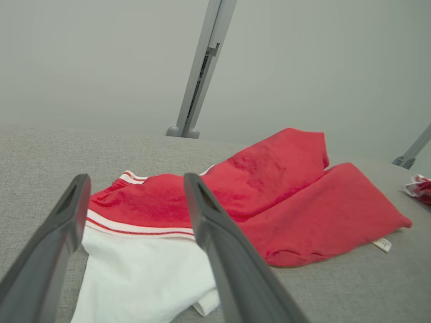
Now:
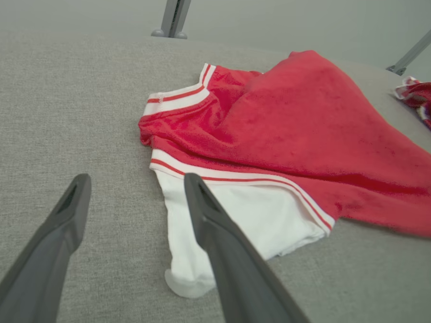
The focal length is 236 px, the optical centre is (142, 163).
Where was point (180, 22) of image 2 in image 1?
[193, 120]
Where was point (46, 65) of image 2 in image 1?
[79, 163]
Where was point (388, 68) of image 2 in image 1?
[395, 160]
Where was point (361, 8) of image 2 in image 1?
[359, 108]
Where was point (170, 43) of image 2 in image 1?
[187, 143]
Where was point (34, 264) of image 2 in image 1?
on the gripper
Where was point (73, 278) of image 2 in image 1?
out of view
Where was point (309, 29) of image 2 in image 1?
[312, 126]
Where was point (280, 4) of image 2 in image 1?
[283, 106]
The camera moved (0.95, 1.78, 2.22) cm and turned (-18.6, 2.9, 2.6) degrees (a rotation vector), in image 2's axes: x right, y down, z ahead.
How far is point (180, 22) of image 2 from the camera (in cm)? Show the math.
Same point in image 1: (193, 120)
Lens distortion: small
Without the rotation = (193, 120) rotated by (18.6, -2.9, -2.6) degrees = (182, 31)
Disparity in y = 31 - 22 = 9 px, too small to triangulate
Estimated depth ≈ 67.0 cm
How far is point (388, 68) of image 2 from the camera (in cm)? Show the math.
Same point in image 1: (395, 160)
Lens distortion: too large to triangulate
Estimated depth ≈ 90.5 cm
